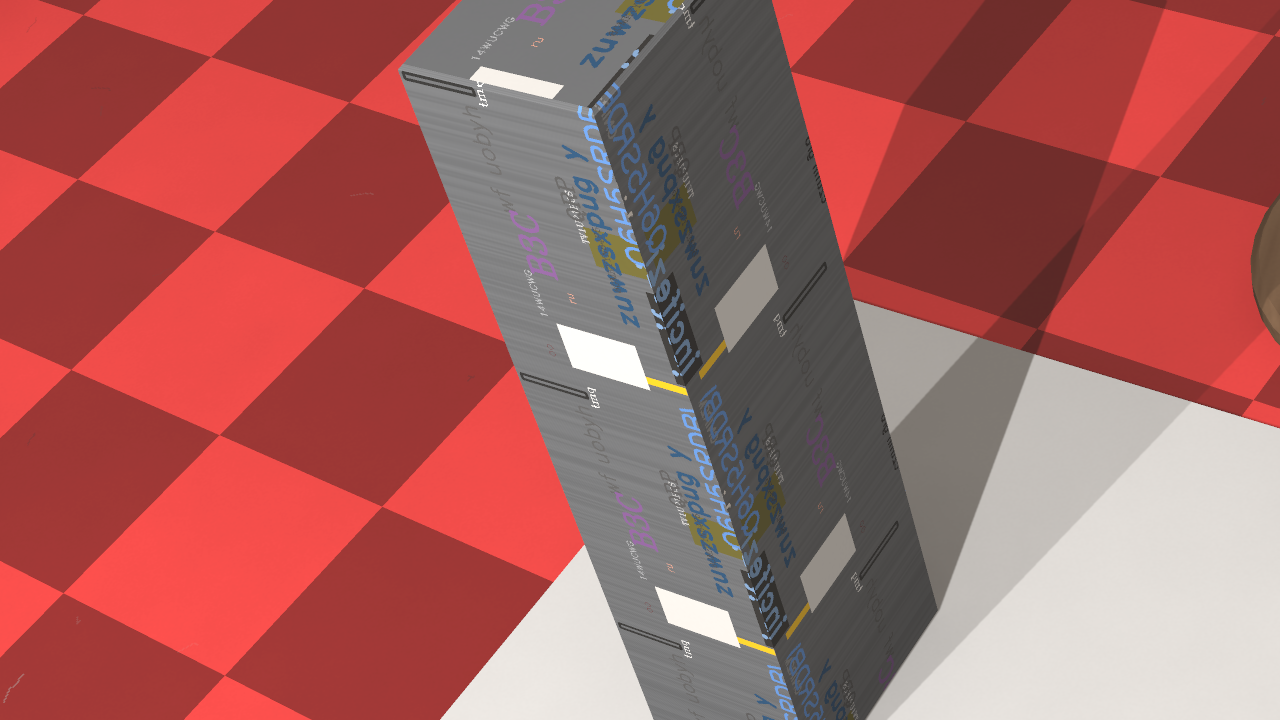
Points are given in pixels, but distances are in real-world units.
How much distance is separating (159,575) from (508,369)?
0.094 metres

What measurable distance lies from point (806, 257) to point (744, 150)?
3.3cm

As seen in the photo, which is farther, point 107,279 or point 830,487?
point 107,279

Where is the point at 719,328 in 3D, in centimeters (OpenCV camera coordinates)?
(1.4, -0.5, 48.5)

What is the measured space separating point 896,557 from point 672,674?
50 millimetres

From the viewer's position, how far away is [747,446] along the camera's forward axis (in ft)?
1.647

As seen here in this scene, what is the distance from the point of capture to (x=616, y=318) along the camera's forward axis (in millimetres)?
477

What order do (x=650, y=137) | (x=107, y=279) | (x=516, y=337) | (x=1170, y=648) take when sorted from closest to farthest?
1. (x=650, y=137)
2. (x=516, y=337)
3. (x=1170, y=648)
4. (x=107, y=279)

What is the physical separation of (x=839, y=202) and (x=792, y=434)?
175mm

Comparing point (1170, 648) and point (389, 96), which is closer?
point (1170, 648)

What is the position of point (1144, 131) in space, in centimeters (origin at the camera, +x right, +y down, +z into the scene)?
(11.9, -5.4, 67.1)

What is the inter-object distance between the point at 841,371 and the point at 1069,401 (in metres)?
0.107

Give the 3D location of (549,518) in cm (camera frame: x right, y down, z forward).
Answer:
(-2.0, 3.5, 62.9)

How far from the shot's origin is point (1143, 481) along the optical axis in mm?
593

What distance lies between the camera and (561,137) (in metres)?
0.449

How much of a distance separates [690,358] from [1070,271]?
0.188 m

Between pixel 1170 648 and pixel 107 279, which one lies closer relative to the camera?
pixel 1170 648

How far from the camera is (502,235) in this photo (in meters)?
0.479

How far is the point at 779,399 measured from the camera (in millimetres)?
507

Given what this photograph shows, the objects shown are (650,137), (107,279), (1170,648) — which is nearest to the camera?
(650,137)

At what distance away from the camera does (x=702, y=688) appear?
0.555 m

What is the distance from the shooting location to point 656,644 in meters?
0.553

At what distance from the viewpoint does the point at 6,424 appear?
27.50 inches
